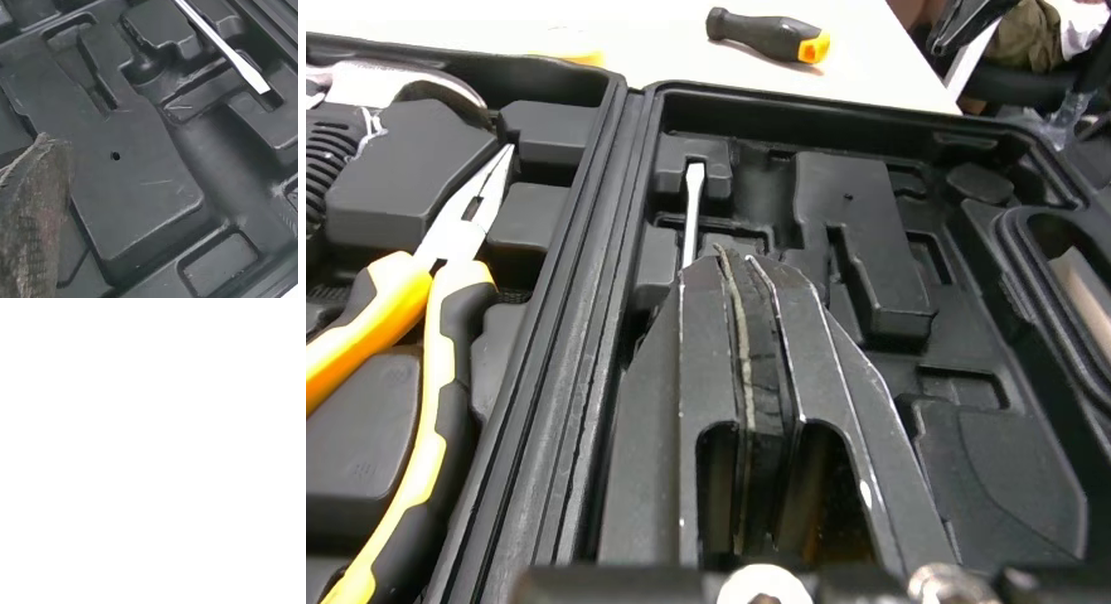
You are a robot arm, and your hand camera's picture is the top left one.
Next, the distance between the point at x=30, y=20 and the point at x=36, y=17. Use mm. A rough figure will do.
-> 3 mm
Compute the depth of the point at x=36, y=17 in camera coordinates.
A) 107 mm
B) 206 mm
C) 399 mm
-> B
Tell me how far into the scene the point at x=30, y=20 sits, measured from the camera.
A) 206 mm
B) 129 mm
-> A
Identify the one closer to the camera: the point at x=183, y=207 or the point at x=148, y=24.
A) the point at x=148, y=24
B) the point at x=183, y=207
-> B
